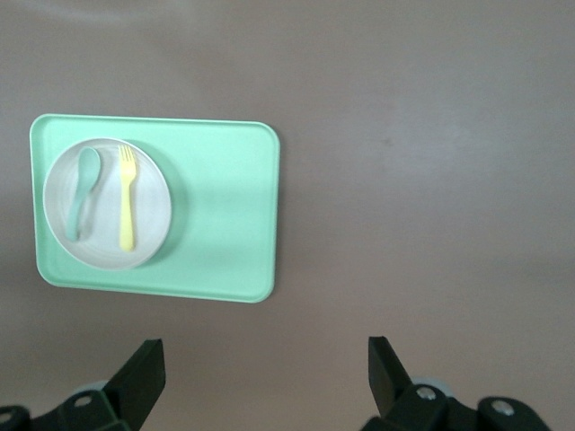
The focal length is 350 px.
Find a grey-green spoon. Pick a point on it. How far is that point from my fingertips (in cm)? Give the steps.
Where the fingertips would meet: at (266, 343), depth ≈ 16.4 cm
Grey-green spoon: at (88, 161), depth ≈ 51.9 cm
Forward = object depth − fingertip depth = 51.9 − 16.4 = 35.5 cm
Right of the fingertips ≈ -29.2 cm
Down from the fingertips ≈ -14.4 cm
Distance = √(forward² + right² + down²) = √(35.5² + (-29.2)² + (-14.4)²) = 48.2 cm
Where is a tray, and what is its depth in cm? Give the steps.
Position in the image: (218, 166)
Opposite edges: (34, 203), (276, 213)
Span in the image = √((276 − 34)² + (213 − 203)²) = 242 px
Real span ≈ 38.4 cm
Distance = focal length × real span ÷ span in the image = 350 × 38.4 ÷ 242 = 55.5 cm
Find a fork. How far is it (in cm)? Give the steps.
Position in the image: (128, 171)
Opposite edges: (127, 145), (128, 250)
Span in the image = √((128 − 127)² + (250 − 145)²) = 105 px
Real span ≈ 15.9 cm
Distance = focal length × real span ÷ span in the image = 350 × 15.9 ÷ 105 = 53.0 cm
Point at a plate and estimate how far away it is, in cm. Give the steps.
Position in the image: (96, 249)
Opposite edges: (107, 138), (107, 268)
Span in the image = 268 − 138 = 130 px
Real span ≈ 20.0 cm
Distance = focal length × real span ÷ span in the image = 350 × 20.0 ÷ 130 = 53.8 cm
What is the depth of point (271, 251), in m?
0.52
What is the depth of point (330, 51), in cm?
47.5
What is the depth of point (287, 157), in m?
0.50
